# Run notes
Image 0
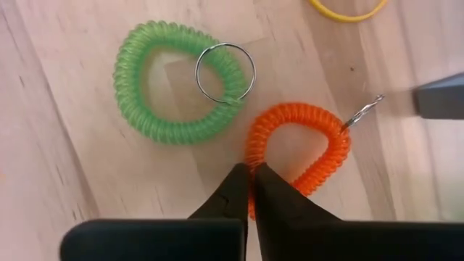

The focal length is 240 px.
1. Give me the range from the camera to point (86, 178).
about 92 mm
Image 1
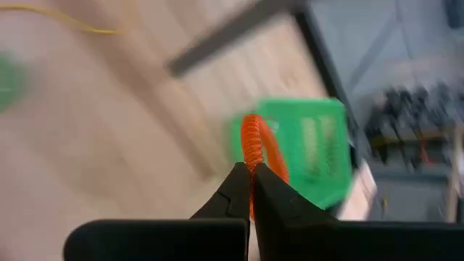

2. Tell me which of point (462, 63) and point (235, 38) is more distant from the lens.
point (462, 63)
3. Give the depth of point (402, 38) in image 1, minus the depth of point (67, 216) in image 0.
3271 mm
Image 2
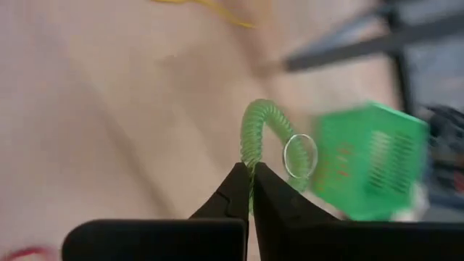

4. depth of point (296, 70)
about 235 mm
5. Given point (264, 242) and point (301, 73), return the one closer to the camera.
point (264, 242)
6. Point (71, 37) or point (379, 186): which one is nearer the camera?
point (71, 37)
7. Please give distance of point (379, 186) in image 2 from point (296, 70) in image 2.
about 213 mm
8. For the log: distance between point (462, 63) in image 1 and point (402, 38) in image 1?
about 776 mm
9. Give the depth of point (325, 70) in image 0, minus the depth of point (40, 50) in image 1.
-52 mm
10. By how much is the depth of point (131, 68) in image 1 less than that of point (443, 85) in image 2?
2683 mm
